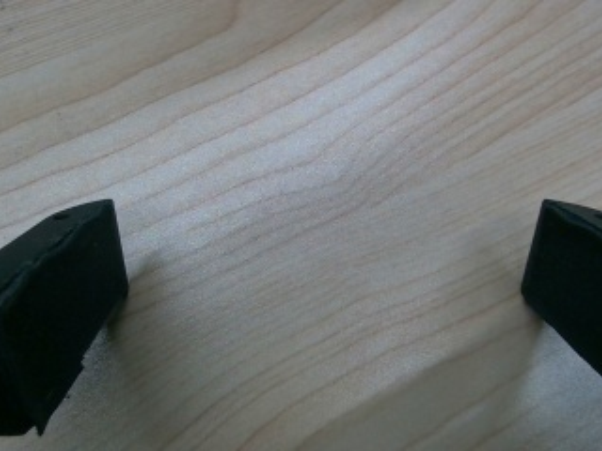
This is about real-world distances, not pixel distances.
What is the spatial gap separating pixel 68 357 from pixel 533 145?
12.3cm

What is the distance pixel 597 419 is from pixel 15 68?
6.99 inches

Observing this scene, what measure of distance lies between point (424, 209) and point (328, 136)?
33 mm

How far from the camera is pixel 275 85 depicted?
0.396ft

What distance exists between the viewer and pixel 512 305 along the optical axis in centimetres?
9.8

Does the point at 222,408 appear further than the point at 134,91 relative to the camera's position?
No

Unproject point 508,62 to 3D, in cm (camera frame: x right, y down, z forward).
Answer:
(6.4, -5.0, 12.7)

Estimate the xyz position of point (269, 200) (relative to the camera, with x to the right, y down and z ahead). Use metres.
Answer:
(-0.008, -0.007, 0.107)

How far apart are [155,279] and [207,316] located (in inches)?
0.64

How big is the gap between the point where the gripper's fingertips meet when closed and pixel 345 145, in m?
0.025

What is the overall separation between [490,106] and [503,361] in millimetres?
72

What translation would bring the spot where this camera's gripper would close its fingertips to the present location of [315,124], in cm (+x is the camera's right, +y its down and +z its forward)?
(-0.4, -3.1, 0.4)

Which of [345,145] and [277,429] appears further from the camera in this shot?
[345,145]

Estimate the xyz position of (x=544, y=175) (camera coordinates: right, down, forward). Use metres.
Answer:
(0.067, -0.014, 0.112)

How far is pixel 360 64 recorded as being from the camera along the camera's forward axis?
0.124m

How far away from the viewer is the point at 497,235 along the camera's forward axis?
10.5 cm

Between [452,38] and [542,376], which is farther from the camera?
[452,38]

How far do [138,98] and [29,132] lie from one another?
31 mm

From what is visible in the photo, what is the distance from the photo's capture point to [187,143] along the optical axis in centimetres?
11.2

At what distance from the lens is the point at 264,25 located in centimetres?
12.9

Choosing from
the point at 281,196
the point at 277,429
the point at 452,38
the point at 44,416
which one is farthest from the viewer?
the point at 452,38

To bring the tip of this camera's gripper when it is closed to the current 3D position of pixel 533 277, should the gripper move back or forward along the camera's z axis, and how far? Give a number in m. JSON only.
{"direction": "back", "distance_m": 0.022}

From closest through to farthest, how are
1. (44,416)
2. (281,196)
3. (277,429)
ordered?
1. (44,416)
2. (277,429)
3. (281,196)

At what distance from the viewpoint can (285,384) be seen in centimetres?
9.0

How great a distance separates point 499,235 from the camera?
105 millimetres

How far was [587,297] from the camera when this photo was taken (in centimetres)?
7.3

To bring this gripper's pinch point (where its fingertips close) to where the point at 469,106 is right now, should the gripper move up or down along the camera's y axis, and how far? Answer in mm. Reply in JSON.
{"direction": "up", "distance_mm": 37}
